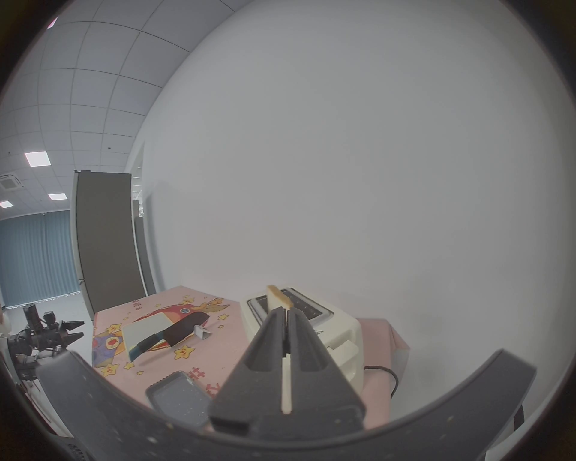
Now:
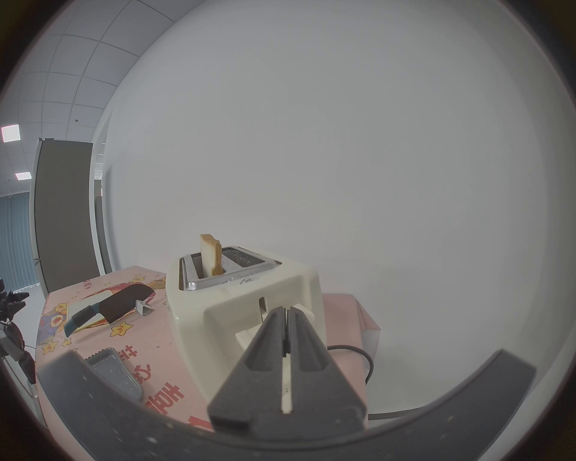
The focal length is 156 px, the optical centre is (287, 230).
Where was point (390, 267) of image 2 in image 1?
[419, 295]
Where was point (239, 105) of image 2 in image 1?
[275, 148]
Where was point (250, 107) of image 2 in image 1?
[285, 151]
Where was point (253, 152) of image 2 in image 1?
[293, 195]
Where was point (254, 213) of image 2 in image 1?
[298, 250]
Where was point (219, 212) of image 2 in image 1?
[266, 248]
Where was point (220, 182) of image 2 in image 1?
[265, 221]
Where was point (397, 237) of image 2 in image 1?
[425, 269]
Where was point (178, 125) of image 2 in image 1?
[217, 163]
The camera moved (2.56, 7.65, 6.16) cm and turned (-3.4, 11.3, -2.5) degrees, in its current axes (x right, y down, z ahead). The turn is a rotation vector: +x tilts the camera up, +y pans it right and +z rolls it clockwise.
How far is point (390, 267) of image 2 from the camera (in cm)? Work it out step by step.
Match in image 1: (419, 295)
Lens distortion: too large to triangulate
Depth ~ 32.4 cm
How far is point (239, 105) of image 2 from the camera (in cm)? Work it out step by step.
Match in image 1: (275, 148)
Lens distortion: too large to triangulate
Depth ~ 37.6 cm
